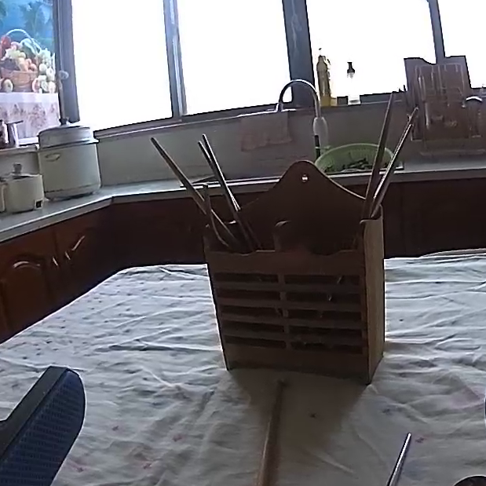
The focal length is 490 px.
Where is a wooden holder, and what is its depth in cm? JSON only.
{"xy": [295, 309], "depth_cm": 40.6}
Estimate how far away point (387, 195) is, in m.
1.520
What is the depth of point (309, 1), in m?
2.164
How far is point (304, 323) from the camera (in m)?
0.404
